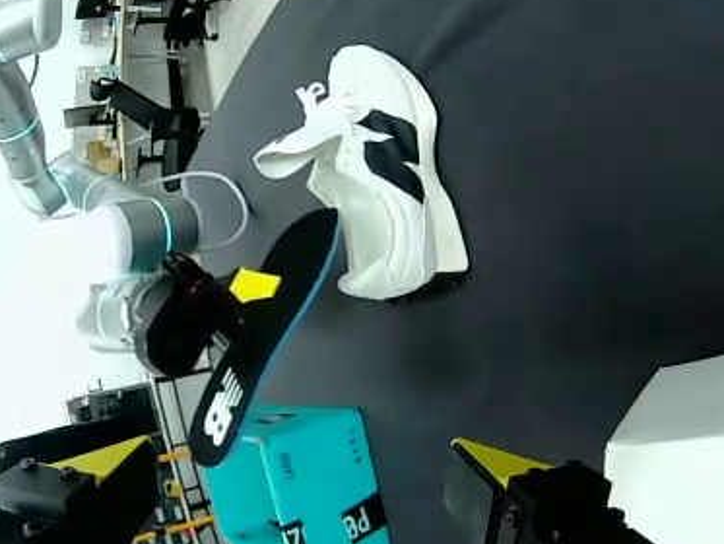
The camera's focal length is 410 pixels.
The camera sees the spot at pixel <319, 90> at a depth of 41.0 cm.
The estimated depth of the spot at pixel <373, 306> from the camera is 51.2 cm.
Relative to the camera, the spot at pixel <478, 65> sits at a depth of 34.7 cm.
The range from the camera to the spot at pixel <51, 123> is 280.9 cm.
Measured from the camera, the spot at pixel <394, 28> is 41.9 cm away.
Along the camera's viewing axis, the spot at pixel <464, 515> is 8.9 cm out.
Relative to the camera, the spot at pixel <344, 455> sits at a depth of 51.6 cm.
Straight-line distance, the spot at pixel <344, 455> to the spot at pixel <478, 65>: 49.4 cm.
